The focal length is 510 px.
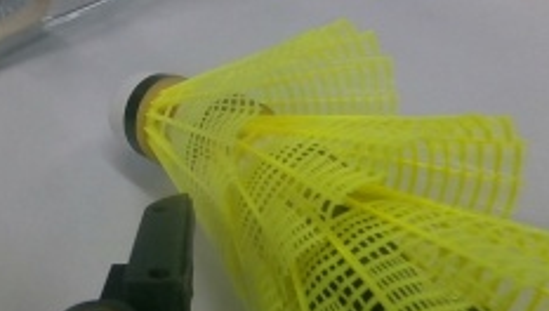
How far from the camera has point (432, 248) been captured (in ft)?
0.275

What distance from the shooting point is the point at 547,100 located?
18.1 centimetres

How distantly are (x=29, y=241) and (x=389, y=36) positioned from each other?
0.150 m

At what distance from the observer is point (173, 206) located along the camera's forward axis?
9.5 cm

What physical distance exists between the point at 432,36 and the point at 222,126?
12.0 centimetres

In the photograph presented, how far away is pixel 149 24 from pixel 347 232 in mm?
162

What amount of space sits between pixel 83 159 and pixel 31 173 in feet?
0.057

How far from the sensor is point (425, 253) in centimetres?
8.3

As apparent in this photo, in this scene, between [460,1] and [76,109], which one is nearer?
[76,109]

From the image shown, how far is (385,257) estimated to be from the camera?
0.080 meters

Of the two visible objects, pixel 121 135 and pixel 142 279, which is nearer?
pixel 142 279

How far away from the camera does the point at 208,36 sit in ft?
0.691

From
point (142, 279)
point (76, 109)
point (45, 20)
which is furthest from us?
point (45, 20)

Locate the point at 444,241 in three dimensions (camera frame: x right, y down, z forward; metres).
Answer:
(0.027, 0.014, 0.086)

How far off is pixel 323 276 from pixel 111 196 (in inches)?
3.65

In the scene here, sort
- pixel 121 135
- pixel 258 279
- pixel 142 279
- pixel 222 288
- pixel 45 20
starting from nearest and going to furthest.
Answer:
pixel 142 279 → pixel 258 279 → pixel 222 288 → pixel 121 135 → pixel 45 20

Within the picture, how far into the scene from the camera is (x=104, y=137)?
17.0 centimetres

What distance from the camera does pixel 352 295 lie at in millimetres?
74

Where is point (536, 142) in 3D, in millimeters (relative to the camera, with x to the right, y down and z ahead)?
(78, -3, 168)

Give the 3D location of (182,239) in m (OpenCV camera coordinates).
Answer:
(-0.015, 0.014, 0.083)

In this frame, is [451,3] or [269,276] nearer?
[269,276]

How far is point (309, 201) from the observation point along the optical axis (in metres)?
0.092

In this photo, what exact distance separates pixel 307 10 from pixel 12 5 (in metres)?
0.123
